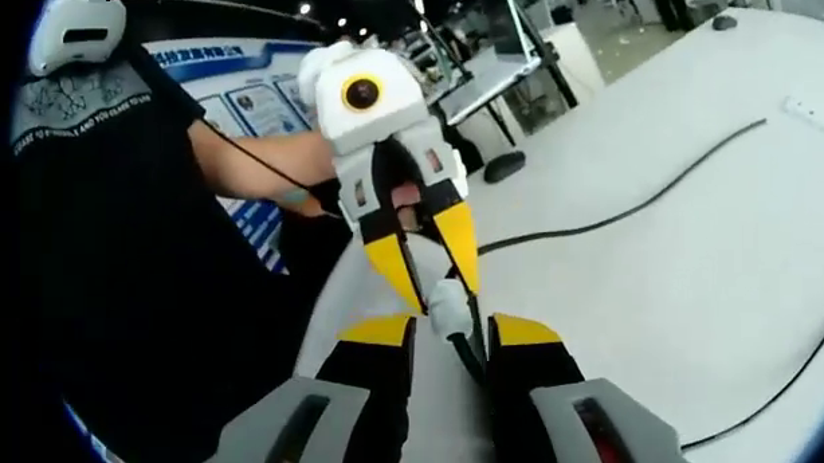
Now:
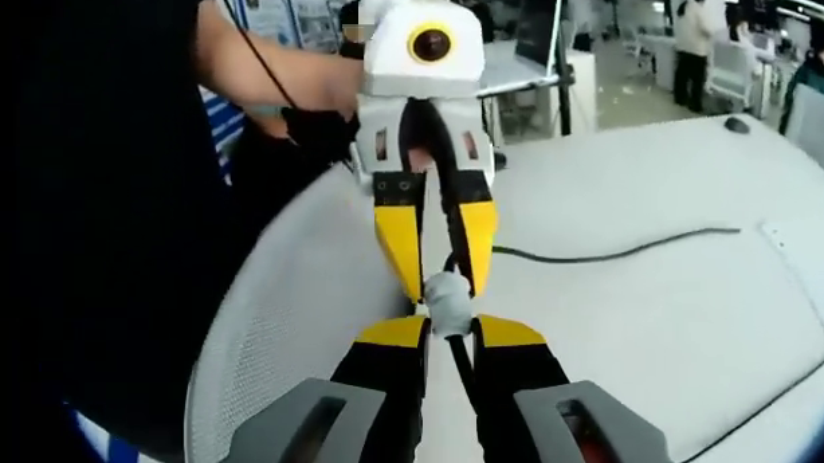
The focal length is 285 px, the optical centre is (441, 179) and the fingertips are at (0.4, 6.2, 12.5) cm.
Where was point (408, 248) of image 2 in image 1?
[398, 269]
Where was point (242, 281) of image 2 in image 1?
[307, 344]
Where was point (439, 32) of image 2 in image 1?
[363, 81]
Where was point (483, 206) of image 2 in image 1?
[455, 209]
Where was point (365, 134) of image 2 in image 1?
[346, 189]
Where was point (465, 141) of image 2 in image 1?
[428, 159]
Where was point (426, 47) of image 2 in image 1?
[358, 98]
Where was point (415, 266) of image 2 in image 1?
[408, 282]
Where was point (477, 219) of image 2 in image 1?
[451, 223]
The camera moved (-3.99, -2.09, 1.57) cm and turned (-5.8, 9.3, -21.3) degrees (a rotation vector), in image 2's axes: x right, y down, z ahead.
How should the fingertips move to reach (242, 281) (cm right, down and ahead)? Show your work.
Match in image 1: (307, 344)
Lens distortion: large, but it mostly cancels out here
With the camera's turn undone = (307, 344) rotated by (5.8, -9.3, 21.3) degrees = (203, 253)
Parallax in x = 203 - 242 = -39 px
Pixels from centre = 203 - 441 = -238 px
Depth = (focal length × move right - pixels from centre × move ahead) / parallax = (285 × (-3.99) - (-238) × 1.57) / (-39) = (-1137.15 - (-373.66)) / (-39) = -763.49 / (-39) = 19.6 cm
Right of the camera ≈ -17.8 cm
Down from the camera ≈ 9.1 cm
From the fingertips = (right, down, depth) - fingertips = (-17.8, 9.1, 19.6) - (0.4, 6.2, 12.5) = (-18.2, 2.9, 7.1) cm
Is that point where the fingertips would close? no
